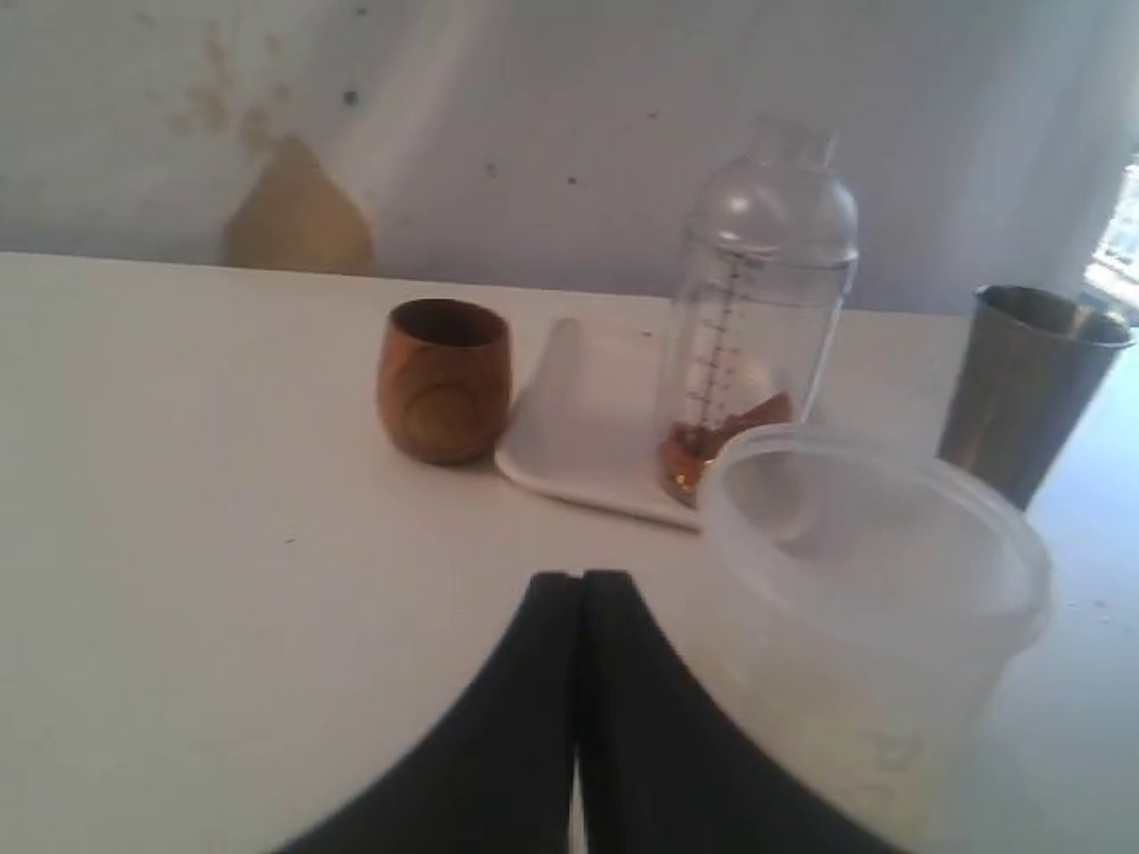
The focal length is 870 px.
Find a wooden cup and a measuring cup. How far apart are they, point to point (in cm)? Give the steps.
Wooden cup: at (445, 360), depth ≈ 39.2 cm
Measuring cup: at (867, 668), depth ≈ 20.9 cm
Gap across the image ≈ 14.8 cm
Depth gap = 39.2 - 20.9 = 18.3 cm
Total distance = √(gap across the image² + depth gap²) = √(14.8² + 18.3²) = 23.5 cm
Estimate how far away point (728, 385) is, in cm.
38.2
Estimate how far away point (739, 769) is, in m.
0.071
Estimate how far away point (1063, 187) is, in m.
0.717
